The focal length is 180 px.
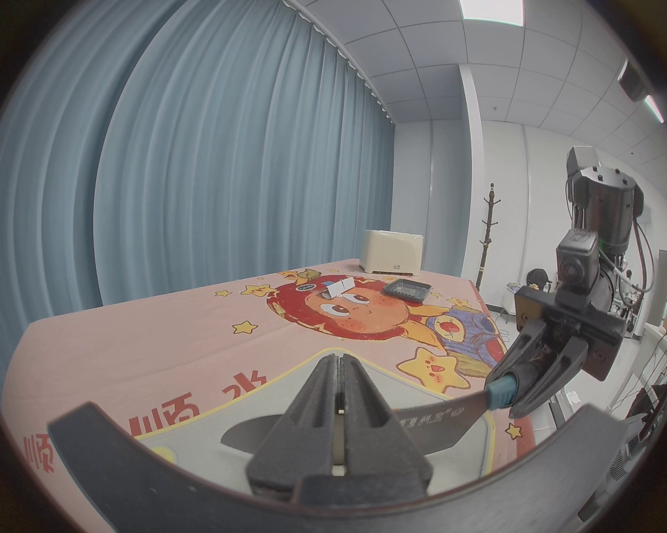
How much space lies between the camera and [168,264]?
647 mm

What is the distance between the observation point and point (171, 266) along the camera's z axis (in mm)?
658

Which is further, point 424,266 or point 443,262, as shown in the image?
point 424,266

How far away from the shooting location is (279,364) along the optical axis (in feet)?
0.59

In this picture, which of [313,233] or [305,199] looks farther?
[313,233]

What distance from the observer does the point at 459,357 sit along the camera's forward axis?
7.79 inches

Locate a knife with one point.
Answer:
(434, 420)

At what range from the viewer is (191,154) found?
0.61 metres

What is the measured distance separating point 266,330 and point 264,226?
3.008ft

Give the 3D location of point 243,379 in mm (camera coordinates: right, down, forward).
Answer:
(-88, 114, 151)

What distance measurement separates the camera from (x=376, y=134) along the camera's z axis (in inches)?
78.68

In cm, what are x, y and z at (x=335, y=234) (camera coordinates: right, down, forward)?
(2.8, -28.2, 167.8)

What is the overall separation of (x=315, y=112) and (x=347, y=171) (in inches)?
25.36

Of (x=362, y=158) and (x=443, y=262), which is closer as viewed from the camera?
(x=362, y=158)

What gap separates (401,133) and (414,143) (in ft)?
1.00

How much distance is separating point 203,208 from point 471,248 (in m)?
2.00

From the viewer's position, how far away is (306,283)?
1.599ft

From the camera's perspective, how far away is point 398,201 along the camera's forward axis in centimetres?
270.3

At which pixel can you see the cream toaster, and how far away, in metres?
(392, 252), 0.643 metres
